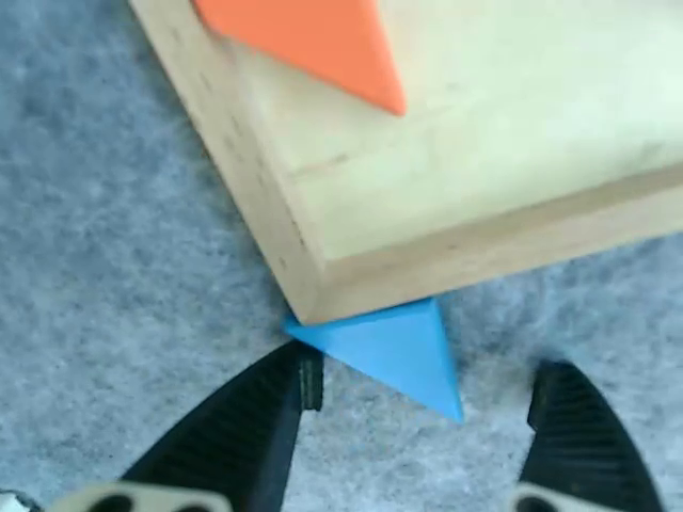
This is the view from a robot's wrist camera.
Input: Depth to the light blue triangle seen at (390,346), please.
Options: 0.202 m | 0.397 m | 0.103 m
Output: 0.103 m
Input: How much extra distance from the camera does the spot at pixel (208,252) have compared with the spot at pixel (299,78)?
Output: 0.022 m
Input: dist the spot at pixel (607,300) to the light blue triangle seen at (390,346)?
Options: 0.021 m | 0.045 m
Output: 0.045 m
